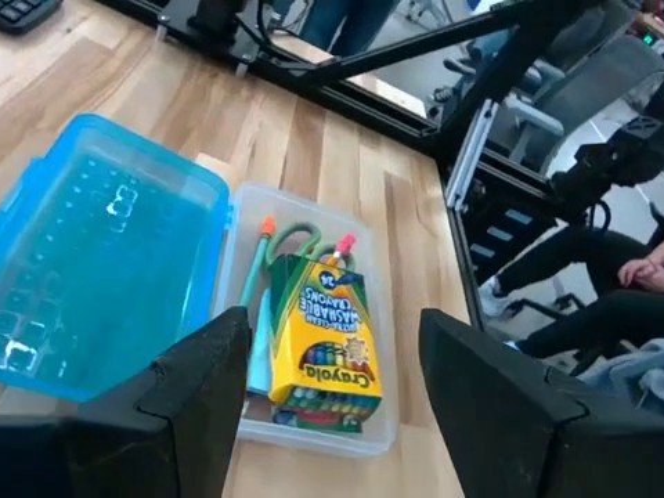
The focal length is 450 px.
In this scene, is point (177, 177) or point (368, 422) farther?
point (177, 177)

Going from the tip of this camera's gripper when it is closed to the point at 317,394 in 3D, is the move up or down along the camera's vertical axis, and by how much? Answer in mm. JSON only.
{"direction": "down", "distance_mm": 73}

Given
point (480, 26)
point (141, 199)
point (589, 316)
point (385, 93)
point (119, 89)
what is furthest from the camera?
point (589, 316)

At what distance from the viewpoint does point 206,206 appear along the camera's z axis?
0.398 metres

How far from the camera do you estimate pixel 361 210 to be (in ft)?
1.703

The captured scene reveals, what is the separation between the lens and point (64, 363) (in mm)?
266

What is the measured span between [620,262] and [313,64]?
5.087ft

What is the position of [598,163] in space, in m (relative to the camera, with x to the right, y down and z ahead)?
(0.402, -0.129, 0.705)

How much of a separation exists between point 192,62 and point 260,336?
40.2 cm

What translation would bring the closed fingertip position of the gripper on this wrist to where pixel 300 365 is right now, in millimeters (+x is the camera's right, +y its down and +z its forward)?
(-23, 54, 175)

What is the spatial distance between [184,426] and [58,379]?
253mm

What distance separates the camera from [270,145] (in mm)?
518

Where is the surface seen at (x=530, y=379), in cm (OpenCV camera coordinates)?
(3.1, 2.1, 7.2)

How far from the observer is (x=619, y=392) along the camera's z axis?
4.252 feet

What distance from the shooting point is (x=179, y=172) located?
0.385m

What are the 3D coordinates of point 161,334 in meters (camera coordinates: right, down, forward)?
(-0.121, 0.060, 0.308)

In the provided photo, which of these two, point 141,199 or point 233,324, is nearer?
point 233,324

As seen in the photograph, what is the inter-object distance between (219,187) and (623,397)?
4.435 feet

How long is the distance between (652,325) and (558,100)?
1144mm

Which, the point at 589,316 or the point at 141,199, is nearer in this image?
the point at 141,199

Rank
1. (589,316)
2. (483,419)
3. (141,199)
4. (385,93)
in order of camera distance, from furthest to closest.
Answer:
(589,316) > (385,93) > (141,199) > (483,419)

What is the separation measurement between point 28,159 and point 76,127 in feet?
0.159

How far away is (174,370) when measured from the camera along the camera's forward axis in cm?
7.0

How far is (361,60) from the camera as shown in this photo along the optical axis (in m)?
0.598

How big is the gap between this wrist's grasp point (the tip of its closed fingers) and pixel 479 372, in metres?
0.038

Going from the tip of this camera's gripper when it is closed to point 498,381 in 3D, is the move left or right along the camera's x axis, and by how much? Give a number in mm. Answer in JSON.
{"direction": "right", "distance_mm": 24}

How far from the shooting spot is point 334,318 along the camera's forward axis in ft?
1.064
